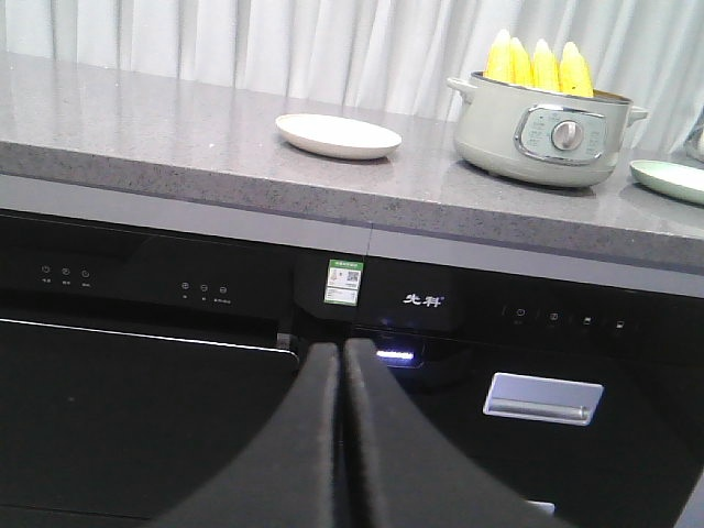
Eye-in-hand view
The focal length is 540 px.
Operator: I want to know how far the spot at pixel x=644, y=372 is from the counter seen at x=143, y=150. Give it in cm. Return JSON.
Robot: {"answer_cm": 74.7}
Operator: What distance is the counter seen at x=143, y=150 from the camera at? Give it in cm. Return JSON.
Robot: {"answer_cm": 68.6}
Operator: how far between the spot at pixel x=177, y=316 and the spot at pixel x=594, y=358
Give it in cm. Return JSON.
Robot: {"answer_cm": 57.9}
Operator: Along the viewing direction, how far away is the spot at pixel x=644, y=372? Give it in cm. Return JSON.
Robot: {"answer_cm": 78.2}
Operator: How much distance separates the camera from the spot at pixel x=455, y=40? Give it in cm. Return JSON.
Robot: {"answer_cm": 119.7}
Operator: Quick one: depth of the spot at pixel x=50, y=284? Give it in cm. Return JSON.
Robot: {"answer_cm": 70.9}
Operator: Please report the distance between the lens and the spot at pixel x=254, y=384. Give it in cm. Return JSON.
Robot: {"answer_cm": 77.5}
